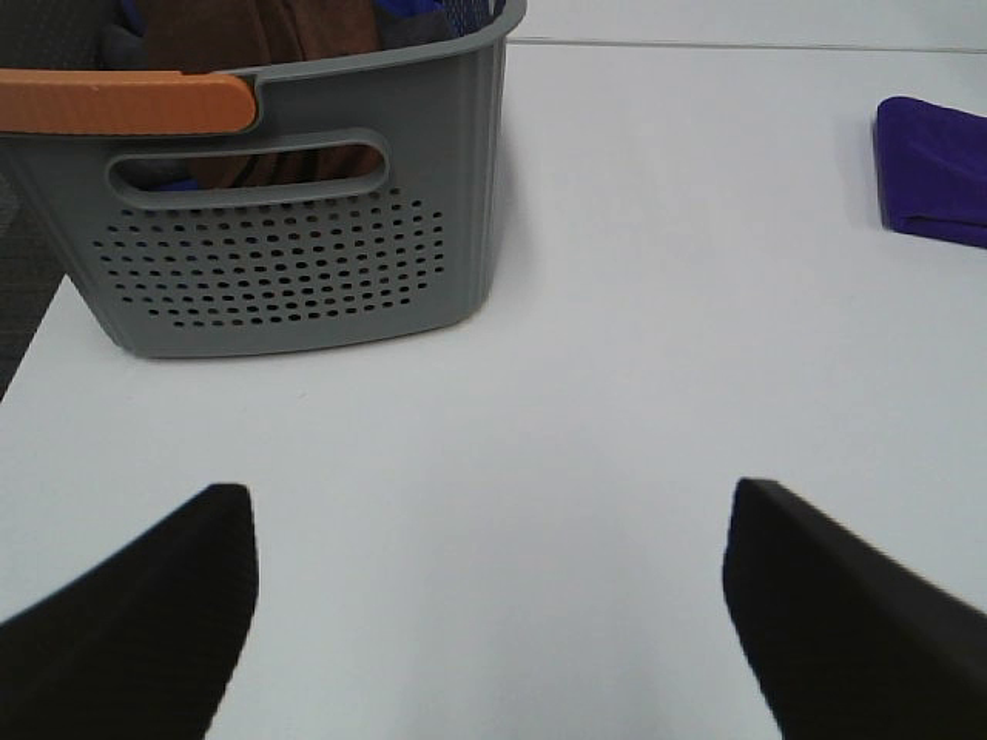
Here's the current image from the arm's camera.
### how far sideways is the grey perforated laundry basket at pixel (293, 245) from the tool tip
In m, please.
Something like 0.096 meters to the left.

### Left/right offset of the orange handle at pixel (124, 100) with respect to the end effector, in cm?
Maybe 13.9 centimeters to the left.

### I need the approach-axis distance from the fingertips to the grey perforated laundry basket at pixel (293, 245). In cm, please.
Around 27.9 centimeters forward.

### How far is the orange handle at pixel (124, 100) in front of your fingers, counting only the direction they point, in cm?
Around 21.2 centimeters to go.

